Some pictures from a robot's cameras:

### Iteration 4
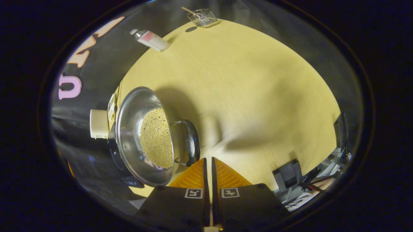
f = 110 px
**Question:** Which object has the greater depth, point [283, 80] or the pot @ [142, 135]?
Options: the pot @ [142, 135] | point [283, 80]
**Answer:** the pot @ [142, 135]

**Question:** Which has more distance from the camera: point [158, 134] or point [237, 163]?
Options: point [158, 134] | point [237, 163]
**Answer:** point [158, 134]

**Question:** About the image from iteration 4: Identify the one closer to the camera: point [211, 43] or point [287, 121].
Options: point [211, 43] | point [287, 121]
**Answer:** point [287, 121]


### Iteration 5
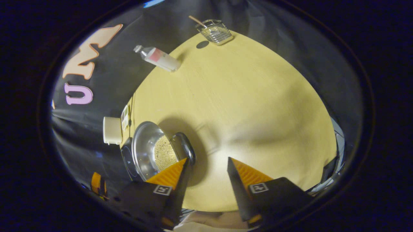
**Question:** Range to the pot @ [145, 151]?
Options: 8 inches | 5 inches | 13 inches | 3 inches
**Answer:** 13 inches

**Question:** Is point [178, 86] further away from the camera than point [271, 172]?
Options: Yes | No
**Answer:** Yes

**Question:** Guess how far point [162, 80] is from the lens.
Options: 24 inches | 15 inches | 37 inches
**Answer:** 15 inches

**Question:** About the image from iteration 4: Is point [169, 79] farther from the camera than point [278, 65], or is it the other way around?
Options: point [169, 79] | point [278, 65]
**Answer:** point [169, 79]

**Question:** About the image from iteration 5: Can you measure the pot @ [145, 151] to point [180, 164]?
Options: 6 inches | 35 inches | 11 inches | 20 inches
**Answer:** 11 inches

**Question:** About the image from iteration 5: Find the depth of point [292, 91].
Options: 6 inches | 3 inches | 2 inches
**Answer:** 6 inches

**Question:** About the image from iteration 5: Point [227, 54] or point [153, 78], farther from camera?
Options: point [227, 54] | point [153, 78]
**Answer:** point [153, 78]

